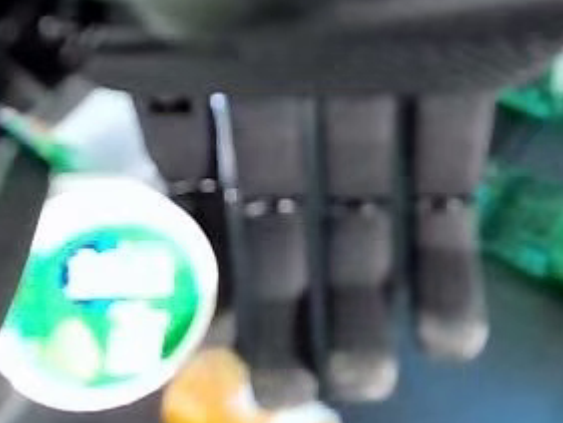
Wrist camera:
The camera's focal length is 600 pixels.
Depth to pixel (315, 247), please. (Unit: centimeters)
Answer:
12.8
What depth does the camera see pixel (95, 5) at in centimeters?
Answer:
6.2
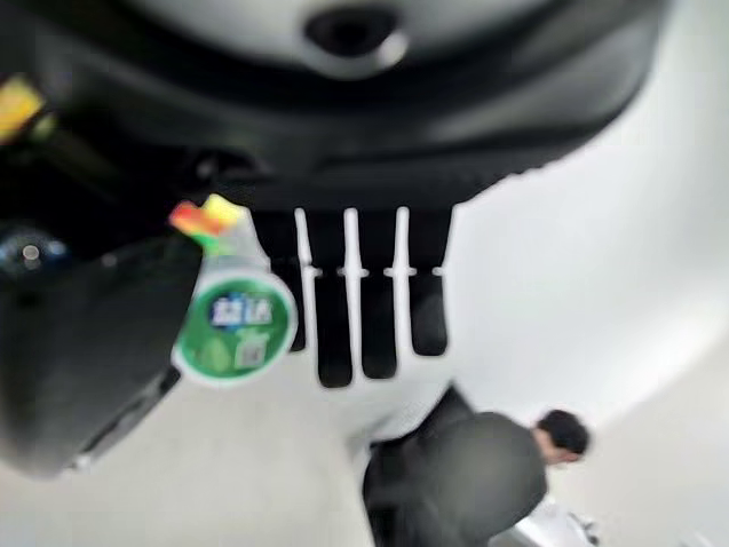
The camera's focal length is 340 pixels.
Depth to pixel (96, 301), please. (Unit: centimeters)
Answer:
7.2
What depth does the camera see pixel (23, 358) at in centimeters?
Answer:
6.6
